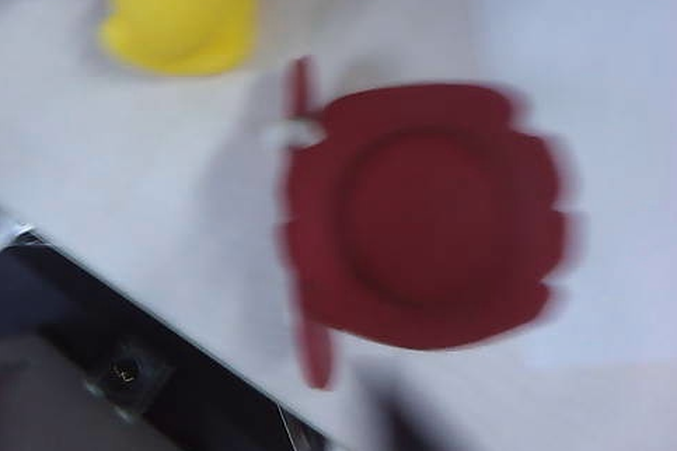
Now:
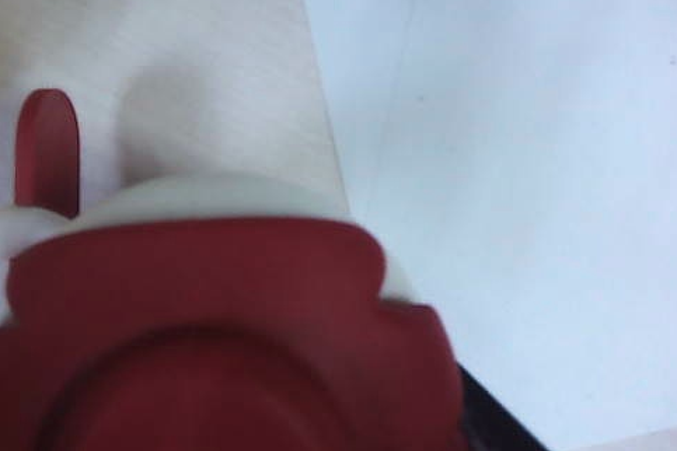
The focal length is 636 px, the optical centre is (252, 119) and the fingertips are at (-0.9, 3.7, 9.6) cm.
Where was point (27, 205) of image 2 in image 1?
[292, 117]
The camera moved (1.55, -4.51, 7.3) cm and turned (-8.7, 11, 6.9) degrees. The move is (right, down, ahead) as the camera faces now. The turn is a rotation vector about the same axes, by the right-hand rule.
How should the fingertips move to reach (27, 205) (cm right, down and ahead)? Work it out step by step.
Same point in image 1: (292, 117)
Lens distortion: small
Without the rotation = (292, 117) rotated by (8.7, -11, -6.9) degrees = (163, 22)
Disparity in y = 22 - 205 = -183 px
Pixels from centre = 22 - 119 = -97 px
Depth = (focal length * move down - pixels from centre * move ahead) / disparity = (636 * (-4.51) - (-97) * 7.3) / (-183) = (-2868.36 - (-708.1)) / (-183) = -2160.26 / (-183) = 11.8 cm
Right of the camera = (x - centre x) * depth / focal length = (27 - 252) * 11.8 / 636 = -4.2 cm
Down from the camera = (y - centre y) * depth / focal length = (205 - 119) * 11.8 / 636 = 1.6 cm
From the fingertips = (right, down, depth) - fingertips = (-4.2, 1.6, 11.8) - (-0.9, 3.7, 9.6) = (-3.3, -2.1, 2.2) cm
Would the fingertips close on that exact spot? no
